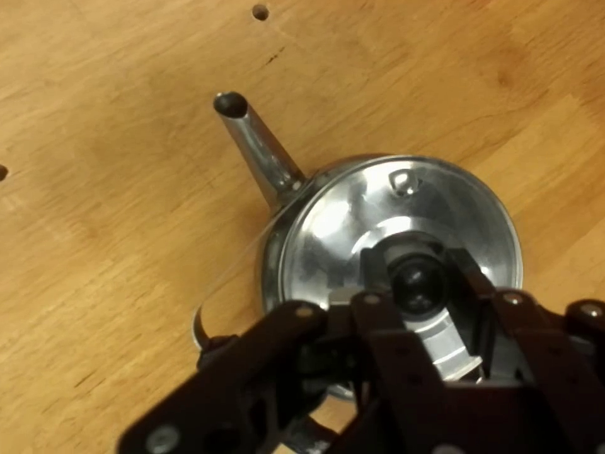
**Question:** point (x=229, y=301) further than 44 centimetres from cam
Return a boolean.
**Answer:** false

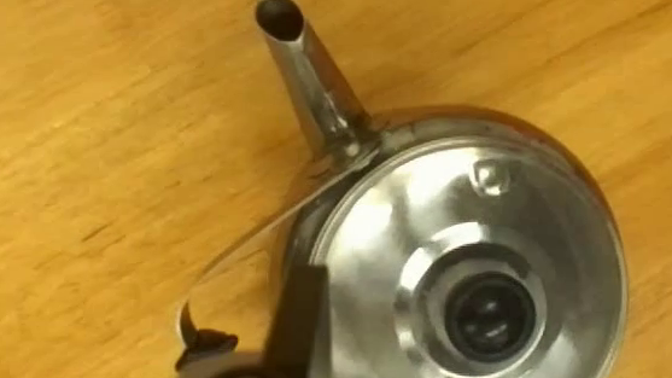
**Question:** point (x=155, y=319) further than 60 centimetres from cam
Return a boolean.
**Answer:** false

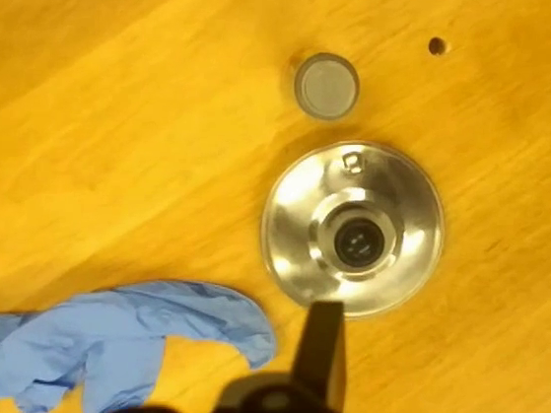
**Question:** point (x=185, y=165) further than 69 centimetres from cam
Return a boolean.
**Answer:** false

